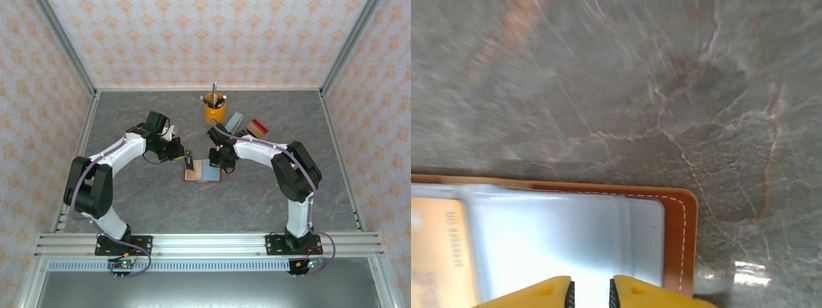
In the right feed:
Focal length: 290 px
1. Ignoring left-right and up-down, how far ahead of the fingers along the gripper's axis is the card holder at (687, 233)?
about 0.012 m
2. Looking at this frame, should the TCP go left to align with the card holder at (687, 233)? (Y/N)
N
